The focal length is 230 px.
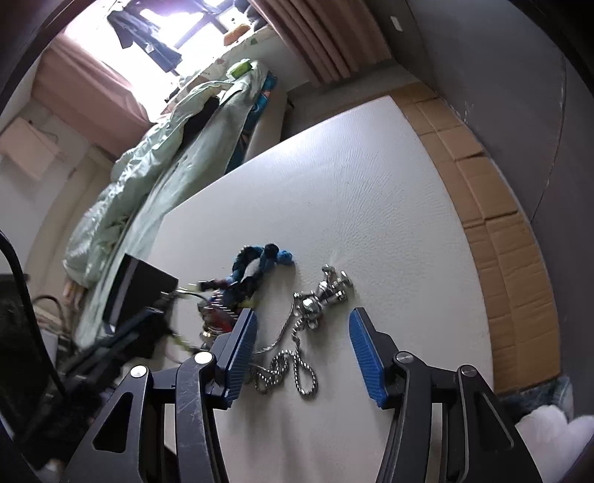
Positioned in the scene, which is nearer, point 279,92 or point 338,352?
point 338,352

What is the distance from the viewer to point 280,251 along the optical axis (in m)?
0.169

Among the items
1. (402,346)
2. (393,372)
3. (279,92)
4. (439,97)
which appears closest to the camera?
(393,372)

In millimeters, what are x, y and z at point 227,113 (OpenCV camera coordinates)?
(-263, -512, 676)

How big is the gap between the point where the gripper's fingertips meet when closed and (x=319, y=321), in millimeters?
12

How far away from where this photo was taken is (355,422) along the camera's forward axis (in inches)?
3.64

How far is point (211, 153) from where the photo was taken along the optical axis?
1.841 ft

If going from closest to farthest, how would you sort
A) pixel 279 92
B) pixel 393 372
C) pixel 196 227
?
pixel 393 372 < pixel 196 227 < pixel 279 92

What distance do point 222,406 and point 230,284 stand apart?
107 mm

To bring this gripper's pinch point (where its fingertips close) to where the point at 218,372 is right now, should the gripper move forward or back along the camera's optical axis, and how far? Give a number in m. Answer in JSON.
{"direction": "back", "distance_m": 0.059}

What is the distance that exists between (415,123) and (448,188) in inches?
15.27

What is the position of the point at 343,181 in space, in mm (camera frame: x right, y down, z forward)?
(35, -59, 173)

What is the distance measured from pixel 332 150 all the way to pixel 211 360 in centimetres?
19.6

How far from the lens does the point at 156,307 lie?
0.759ft

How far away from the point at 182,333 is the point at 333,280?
171 millimetres

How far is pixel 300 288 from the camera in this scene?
0.504 feet

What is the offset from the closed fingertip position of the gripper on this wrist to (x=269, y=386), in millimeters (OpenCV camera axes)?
(-21, 48, 1)

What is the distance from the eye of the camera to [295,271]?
162 mm

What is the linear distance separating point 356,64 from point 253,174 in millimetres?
1439

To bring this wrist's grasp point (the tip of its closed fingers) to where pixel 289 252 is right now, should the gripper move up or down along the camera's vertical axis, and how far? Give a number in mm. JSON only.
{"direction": "up", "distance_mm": 40}

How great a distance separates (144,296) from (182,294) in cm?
4.9

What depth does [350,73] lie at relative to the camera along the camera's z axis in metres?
1.099

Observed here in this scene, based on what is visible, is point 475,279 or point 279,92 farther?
point 279,92

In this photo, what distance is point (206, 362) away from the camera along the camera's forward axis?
0.232 feet

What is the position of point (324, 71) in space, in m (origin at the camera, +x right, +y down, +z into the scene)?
(0.155, -1.189, 1.115)

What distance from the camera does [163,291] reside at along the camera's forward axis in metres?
0.240

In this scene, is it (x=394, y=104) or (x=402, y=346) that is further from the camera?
(x=394, y=104)
